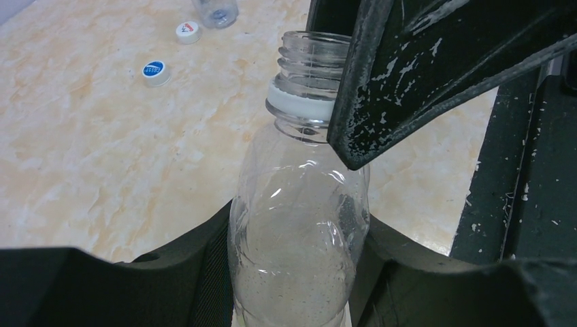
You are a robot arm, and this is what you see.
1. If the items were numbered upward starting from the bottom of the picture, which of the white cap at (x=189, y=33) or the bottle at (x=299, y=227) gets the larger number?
the white cap
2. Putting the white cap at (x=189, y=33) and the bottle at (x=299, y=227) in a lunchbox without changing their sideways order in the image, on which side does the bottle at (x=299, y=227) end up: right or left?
right
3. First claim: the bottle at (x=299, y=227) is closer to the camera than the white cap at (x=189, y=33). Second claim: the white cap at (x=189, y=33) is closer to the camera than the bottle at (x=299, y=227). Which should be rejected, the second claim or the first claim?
the second claim
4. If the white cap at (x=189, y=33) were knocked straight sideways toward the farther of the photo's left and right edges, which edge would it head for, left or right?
right
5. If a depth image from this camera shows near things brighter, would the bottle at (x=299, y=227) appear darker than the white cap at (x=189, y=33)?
no
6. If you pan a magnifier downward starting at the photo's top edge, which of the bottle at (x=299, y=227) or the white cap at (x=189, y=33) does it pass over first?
the white cap
